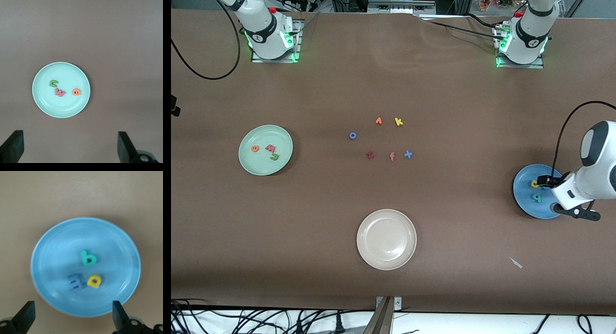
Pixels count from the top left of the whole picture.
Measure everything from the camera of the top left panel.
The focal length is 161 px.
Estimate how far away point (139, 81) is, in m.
0.56
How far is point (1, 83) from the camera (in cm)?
57.3
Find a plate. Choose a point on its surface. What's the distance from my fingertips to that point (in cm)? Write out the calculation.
Where the fingertips would meet: pixel (72, 135), depth: about 16.4 cm
Plate: pixel (44, 101), depth: about 57.2 cm
Forward = object depth - fingertip depth = 57.2 - 16.4 = 40.8 cm
Right of the fingertips: about -12.5 cm
Down from the fingertips: about 2.9 cm
Straight-line distance = sqrt(forward^2 + right^2 + down^2) = sqrt(40.8^2 + (-12.5)^2 + 2.9^2) = 42.8 cm
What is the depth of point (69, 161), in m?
0.63
